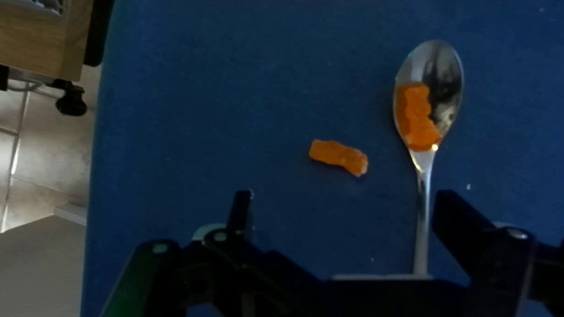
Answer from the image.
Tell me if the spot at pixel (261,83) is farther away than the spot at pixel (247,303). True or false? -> true
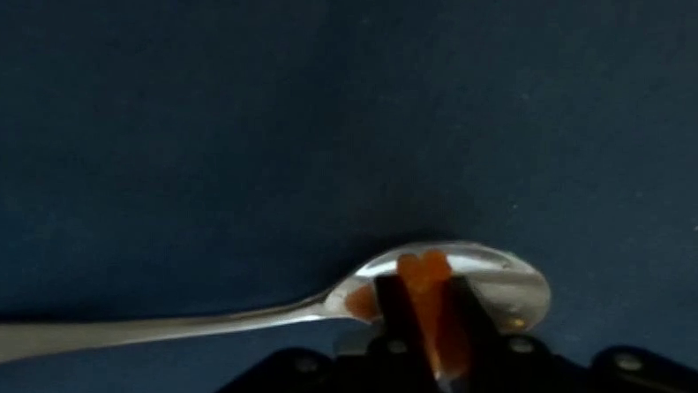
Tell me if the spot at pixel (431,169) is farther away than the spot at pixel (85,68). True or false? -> true
